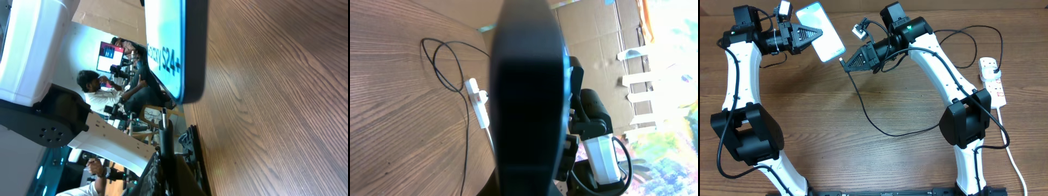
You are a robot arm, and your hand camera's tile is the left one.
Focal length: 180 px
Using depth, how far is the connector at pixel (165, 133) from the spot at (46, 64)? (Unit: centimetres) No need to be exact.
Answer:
28 cm
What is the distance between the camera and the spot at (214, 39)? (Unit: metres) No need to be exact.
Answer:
0.58 m
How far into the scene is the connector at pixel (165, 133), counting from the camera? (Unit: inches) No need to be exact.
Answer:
3 in
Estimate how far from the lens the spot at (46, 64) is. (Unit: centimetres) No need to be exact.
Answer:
27 cm
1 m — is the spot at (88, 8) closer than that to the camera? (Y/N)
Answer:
Y
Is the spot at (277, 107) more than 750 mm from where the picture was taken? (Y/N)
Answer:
N
